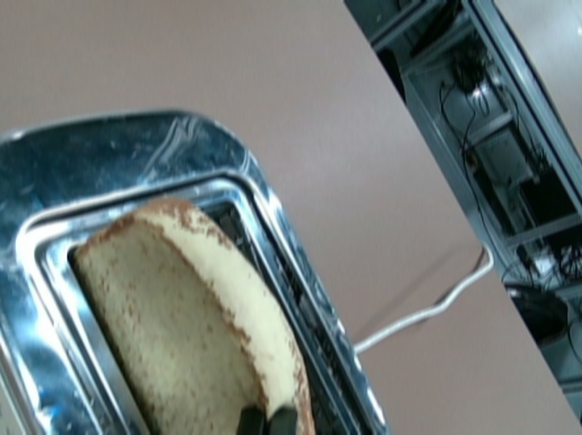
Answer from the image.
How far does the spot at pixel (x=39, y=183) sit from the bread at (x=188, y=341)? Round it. 9 centimetres
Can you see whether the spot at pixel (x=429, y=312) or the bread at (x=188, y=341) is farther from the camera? the spot at pixel (x=429, y=312)
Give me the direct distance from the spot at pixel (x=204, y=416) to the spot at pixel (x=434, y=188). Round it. 61 centimetres
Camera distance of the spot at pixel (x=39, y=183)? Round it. 20 centimetres
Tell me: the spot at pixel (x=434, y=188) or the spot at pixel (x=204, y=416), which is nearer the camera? the spot at pixel (x=204, y=416)
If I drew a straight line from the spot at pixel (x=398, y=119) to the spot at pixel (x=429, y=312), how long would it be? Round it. 29 centimetres
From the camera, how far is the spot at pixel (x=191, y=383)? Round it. 17 centimetres
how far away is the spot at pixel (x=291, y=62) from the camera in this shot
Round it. 63 centimetres
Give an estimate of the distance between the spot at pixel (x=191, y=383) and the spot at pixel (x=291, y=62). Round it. 52 centimetres
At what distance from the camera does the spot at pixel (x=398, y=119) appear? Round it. 74 centimetres
